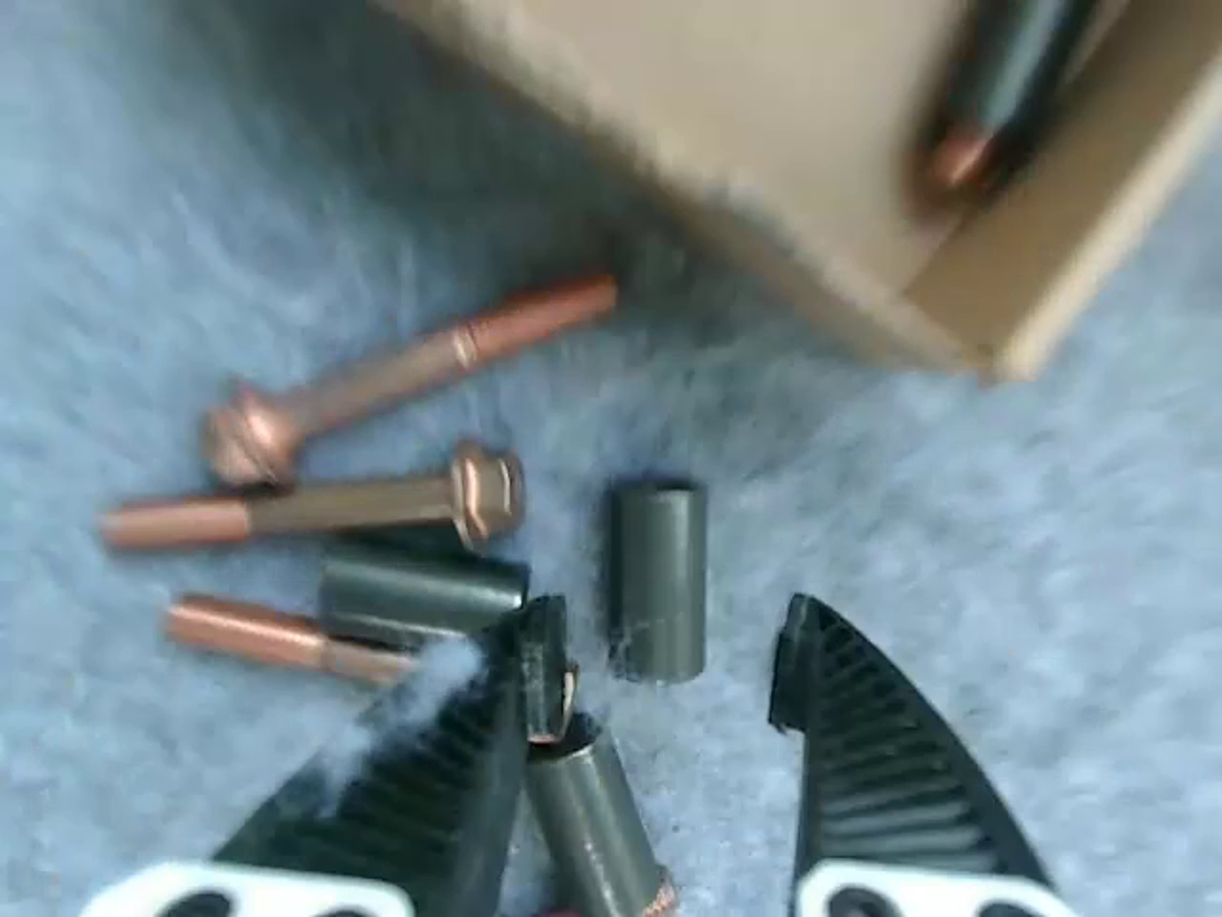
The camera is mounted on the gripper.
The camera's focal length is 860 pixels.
> i wonder if the loose sleeve at 659,574 is wider than 4.4 centimeters
Write 1 for yes and 0 for no.
0
> Could you tell me how long the loose sleeve at 659,574 is in the real world? Round it. Reply in plain English.
3 centimeters end to end.
> For this image, determine the depth of the loose sleeve at 659,574. Round it. Reply in plain English.
I'd estimate 15 centimeters.
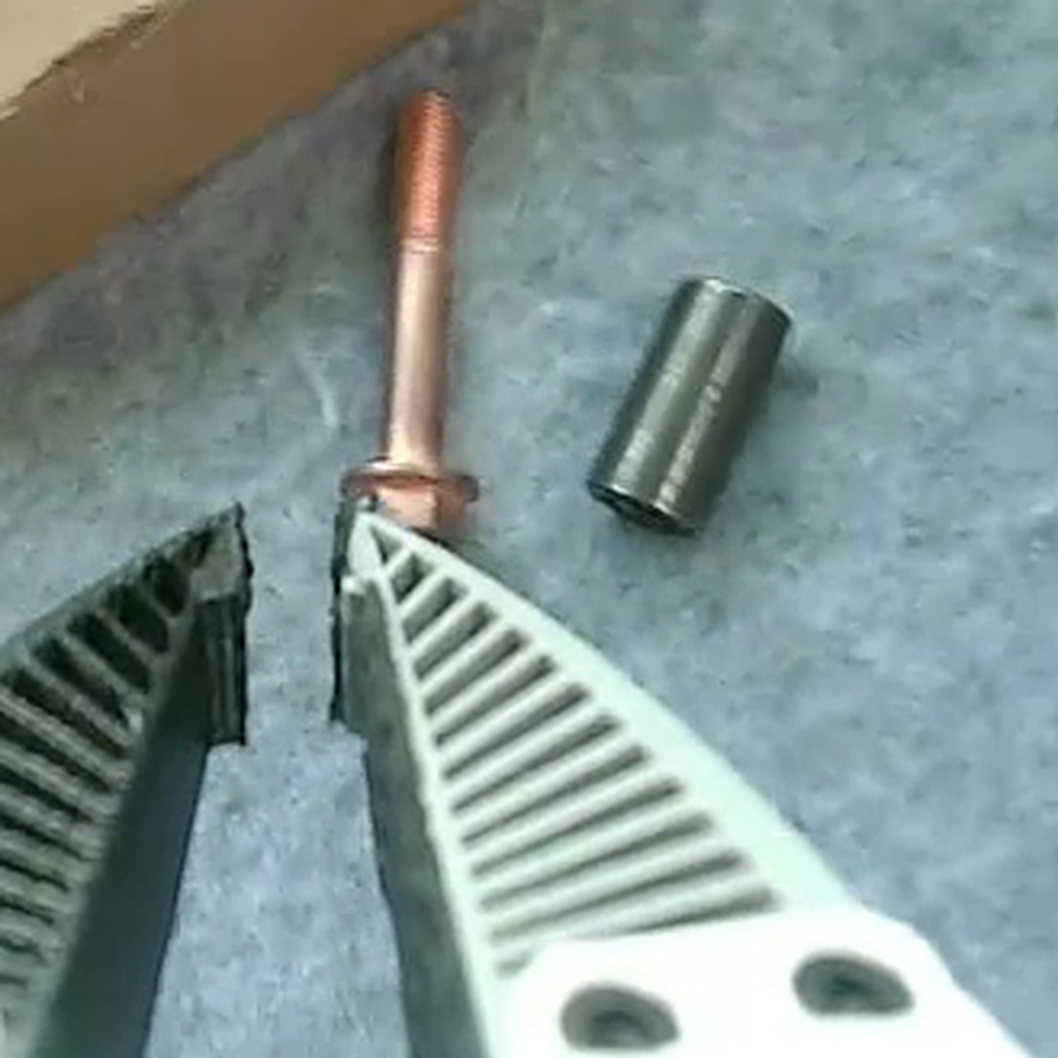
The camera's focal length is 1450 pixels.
> i wonder if the loose black sleeve at 689,400 is wider than 2.9 centimeters
Write 1 for yes and 0 for no.
0
> Could you tell me how long the loose black sleeve at 689,400 is in the real world? Round it. Reply in plain English.
3 centimeters end to end.
> For this image, determine the depth of the loose black sleeve at 689,400. Round it. Reply in plain English.
I'd estimate 20 centimeters.
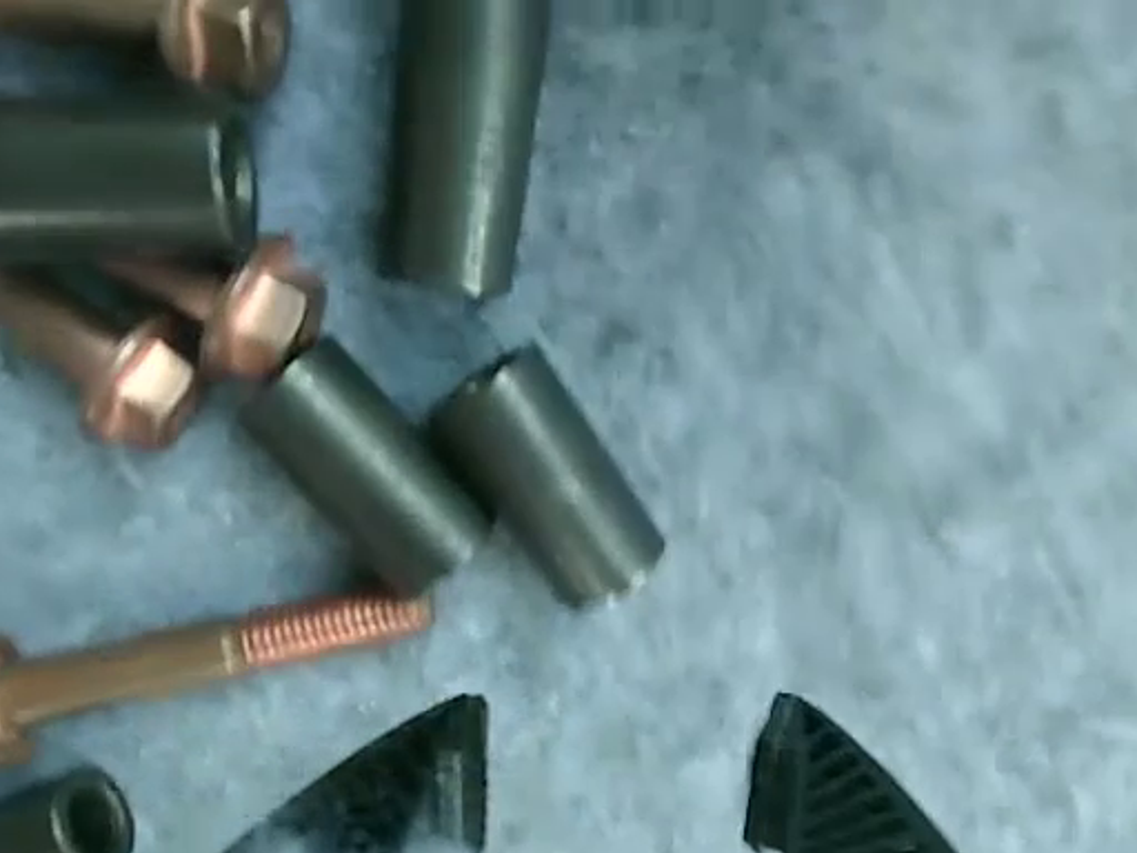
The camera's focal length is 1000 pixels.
> i wonder if the sleeve at 549,472 is wider than 3 centimeters
Write 1 for yes and 0 for no.
0
> Could you tell me how long the sleeve at 549,472 is in the real world? Round it. Reply in plain English.
4 centimeters end to end.
> For this image, determine the depth of the sleeve at 549,472. Round it. Reply in plain English.
I'd estimate 13 centimeters.
